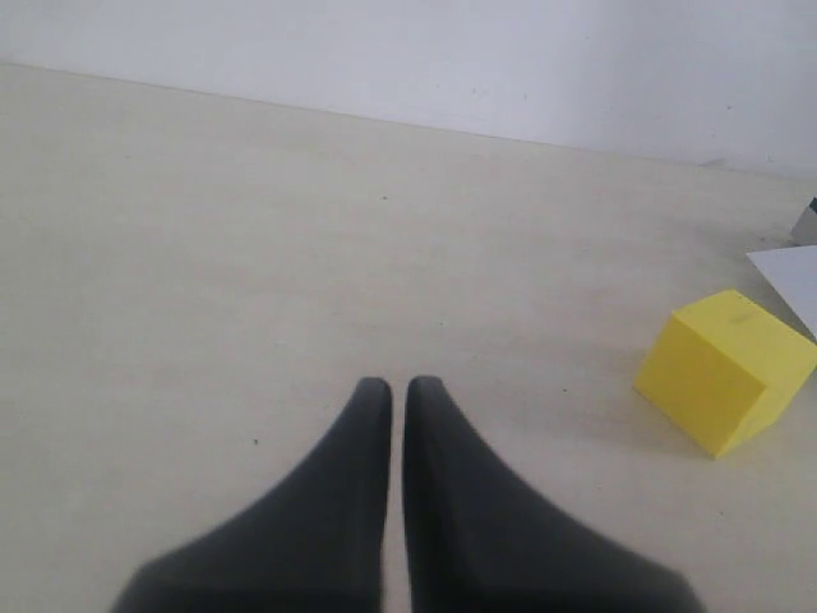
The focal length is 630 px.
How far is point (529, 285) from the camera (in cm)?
46.1
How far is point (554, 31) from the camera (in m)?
0.61
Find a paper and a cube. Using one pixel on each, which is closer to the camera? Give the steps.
Paper: at (792, 275), depth ≈ 47.3 cm
Cube: at (725, 370), depth ≈ 33.1 cm
Depths: 33.1 < 47.3
Closer to the camera: cube
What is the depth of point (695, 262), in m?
0.52
